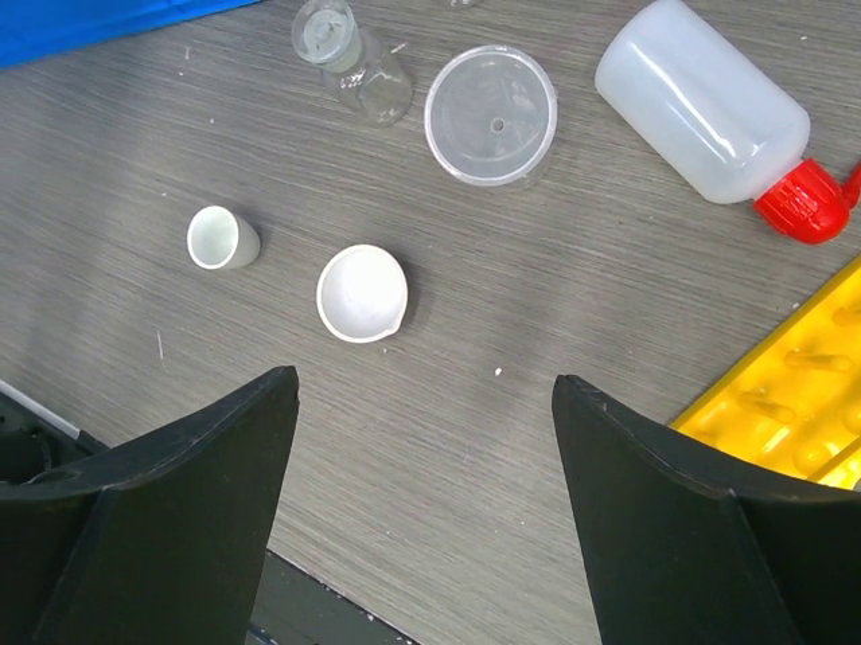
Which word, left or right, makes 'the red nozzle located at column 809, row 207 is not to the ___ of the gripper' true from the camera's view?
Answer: Left.
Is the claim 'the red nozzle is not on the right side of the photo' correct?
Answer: No.
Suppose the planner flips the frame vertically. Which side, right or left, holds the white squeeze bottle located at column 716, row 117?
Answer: Right.
